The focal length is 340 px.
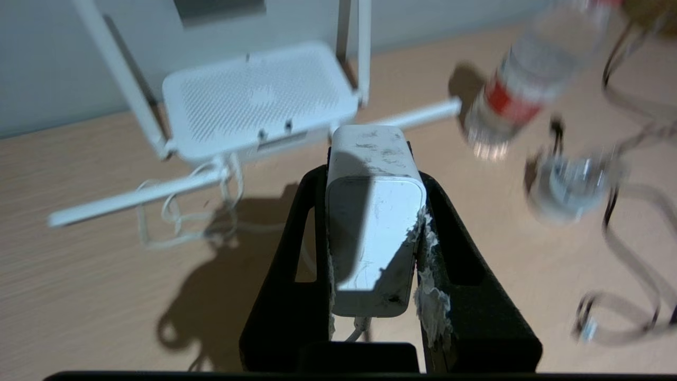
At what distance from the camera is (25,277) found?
1.089 feet

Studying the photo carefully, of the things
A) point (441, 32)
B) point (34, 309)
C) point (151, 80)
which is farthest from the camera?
point (441, 32)

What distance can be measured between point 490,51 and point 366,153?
485 millimetres

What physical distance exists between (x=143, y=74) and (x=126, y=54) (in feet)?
0.10

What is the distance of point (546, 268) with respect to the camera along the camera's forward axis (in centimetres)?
35.0

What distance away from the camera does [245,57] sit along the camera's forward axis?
43.1cm

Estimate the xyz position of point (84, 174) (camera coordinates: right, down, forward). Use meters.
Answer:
(-0.287, -0.024, 0.385)

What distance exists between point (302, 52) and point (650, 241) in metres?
0.45

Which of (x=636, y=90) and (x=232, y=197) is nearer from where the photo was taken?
(x=232, y=197)

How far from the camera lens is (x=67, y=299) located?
32.4cm

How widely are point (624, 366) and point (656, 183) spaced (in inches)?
8.79

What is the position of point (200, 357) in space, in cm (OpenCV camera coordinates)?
(-12.3, 14.4, 30.5)

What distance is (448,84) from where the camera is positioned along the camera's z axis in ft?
1.51

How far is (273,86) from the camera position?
0.42 meters

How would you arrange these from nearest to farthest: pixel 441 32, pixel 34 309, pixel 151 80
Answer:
1. pixel 34 309
2. pixel 151 80
3. pixel 441 32

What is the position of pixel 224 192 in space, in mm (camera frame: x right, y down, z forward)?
(-125, -4, 377)

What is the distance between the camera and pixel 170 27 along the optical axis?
1.175 feet

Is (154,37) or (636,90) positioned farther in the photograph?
(636,90)

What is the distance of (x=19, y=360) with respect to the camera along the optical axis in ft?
0.98

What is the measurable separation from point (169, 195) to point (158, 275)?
8.7 cm

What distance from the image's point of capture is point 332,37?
1.492ft

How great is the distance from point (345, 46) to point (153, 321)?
1.325 ft

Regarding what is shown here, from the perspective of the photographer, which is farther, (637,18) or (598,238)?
(637,18)
